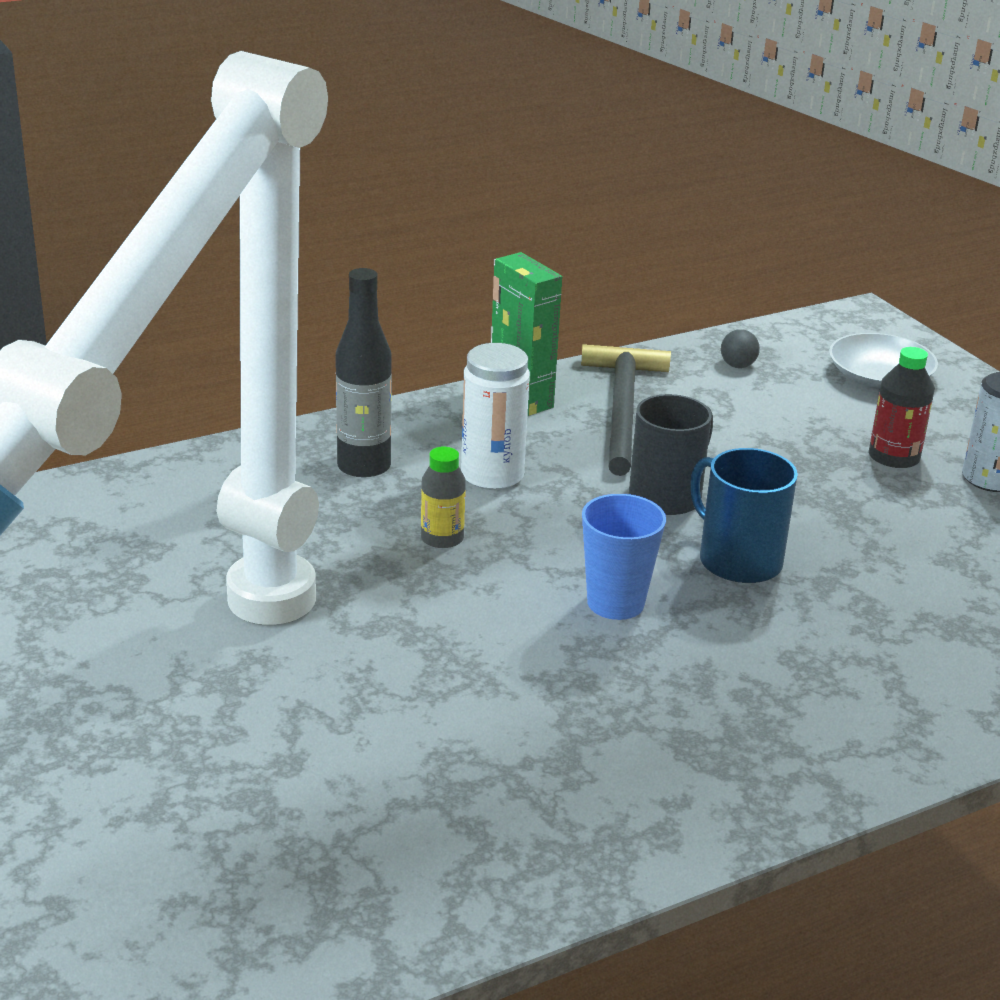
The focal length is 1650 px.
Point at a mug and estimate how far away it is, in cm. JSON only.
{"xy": [669, 450], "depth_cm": 174.2}
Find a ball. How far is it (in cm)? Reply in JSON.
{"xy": [740, 348], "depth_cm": 205.2}
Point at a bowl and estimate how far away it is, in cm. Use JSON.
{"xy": [873, 356], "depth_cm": 211.2}
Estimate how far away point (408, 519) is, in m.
1.757
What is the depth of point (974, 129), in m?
4.519
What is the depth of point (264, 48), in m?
5.307
